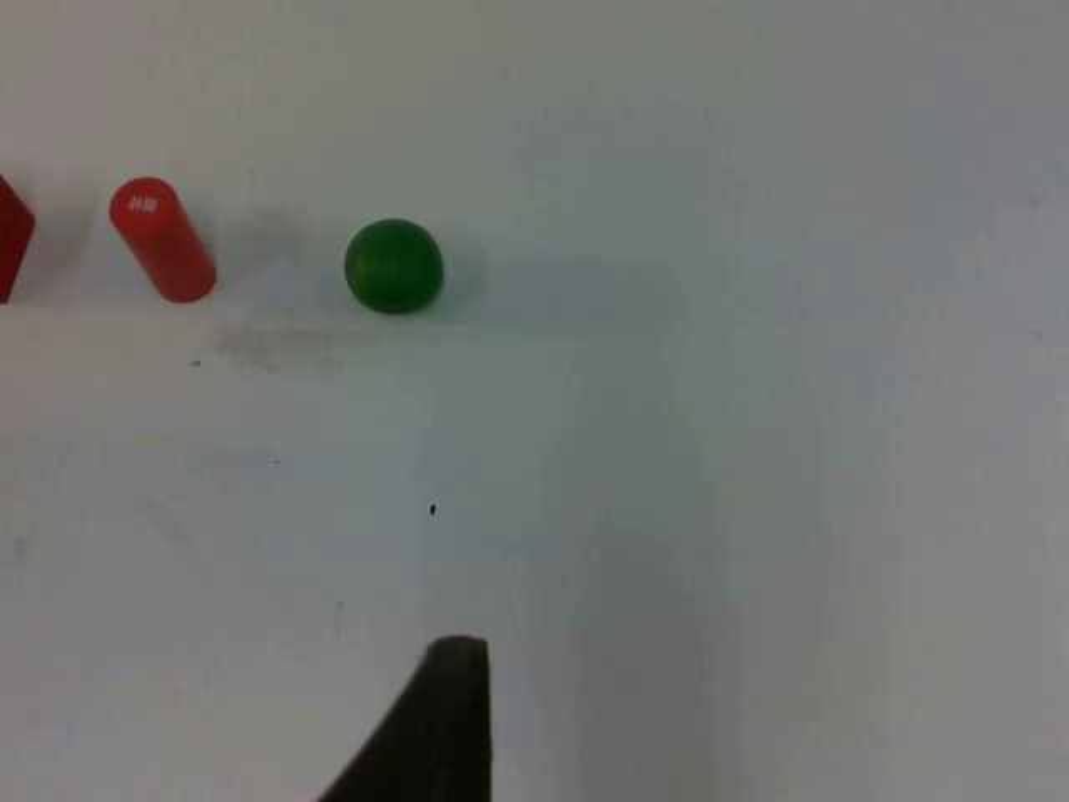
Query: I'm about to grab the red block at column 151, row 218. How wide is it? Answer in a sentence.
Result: The estimated width of the red block at column 151, row 218 is 28 mm.
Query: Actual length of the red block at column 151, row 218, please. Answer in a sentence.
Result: End to end, the red block at column 151, row 218 spans about 62 mm.
